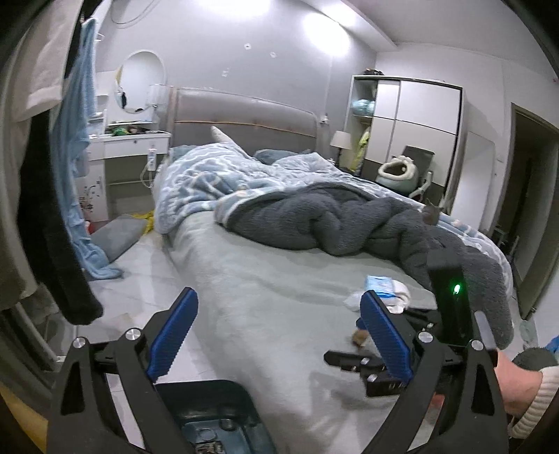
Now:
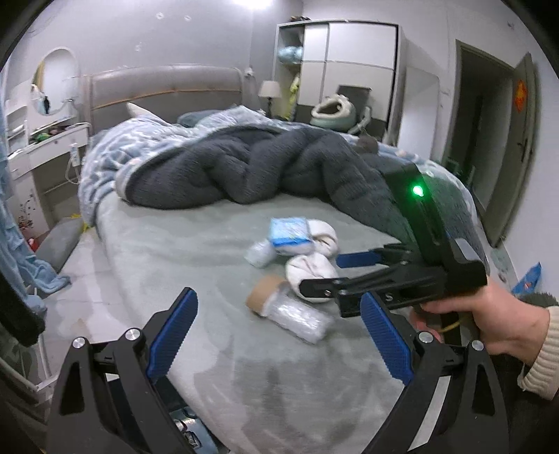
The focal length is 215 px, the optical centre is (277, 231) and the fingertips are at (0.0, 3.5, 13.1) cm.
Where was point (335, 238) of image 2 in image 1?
[409, 297]
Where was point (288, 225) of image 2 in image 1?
[380, 282]
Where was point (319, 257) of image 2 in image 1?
[400, 309]
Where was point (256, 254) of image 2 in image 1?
[355, 300]
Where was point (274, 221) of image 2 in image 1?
[369, 277]
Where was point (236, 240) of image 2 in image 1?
[335, 286]
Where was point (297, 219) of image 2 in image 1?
[386, 278]
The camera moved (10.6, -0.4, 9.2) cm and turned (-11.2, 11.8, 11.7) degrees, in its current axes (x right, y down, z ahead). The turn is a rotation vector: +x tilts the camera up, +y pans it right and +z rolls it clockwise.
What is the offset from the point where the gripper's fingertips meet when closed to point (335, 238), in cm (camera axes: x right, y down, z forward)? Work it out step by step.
Same point in image 1: (409, 297)
Lens distortion: too large to triangulate
Estimated depth ≈ 32.3 cm
Right of the camera ≈ 8.9 cm
Down from the camera ≈ 1.1 cm
From the fingertips = (right, down, depth) − fingertips = (8.9, 1.1, 32.3) − (0.0, 3.5, 13.1) = (8.9, -2.4, 19.2) cm
Between the fingers? no
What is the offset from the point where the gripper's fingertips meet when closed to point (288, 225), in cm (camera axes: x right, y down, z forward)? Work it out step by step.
Same point in image 1: (380, 282)
Lens distortion: too large to triangulate
Estimated depth ≈ 31.4 cm
Right of the camera = (x − centre x) × depth ÷ focal length = (288 − 277) × 31.4 ÷ 215 = 1.6 cm
Down from the camera = (y − centre y) × depth ÷ focal length = (225 − 231) × 31.4 ÷ 215 = -0.9 cm
From the fingertips = (right, down, depth) − fingertips = (1.6, -0.9, 31.4) − (0.0, 3.5, 13.1) = (1.6, -4.4, 18.3) cm
Between the fingers? no
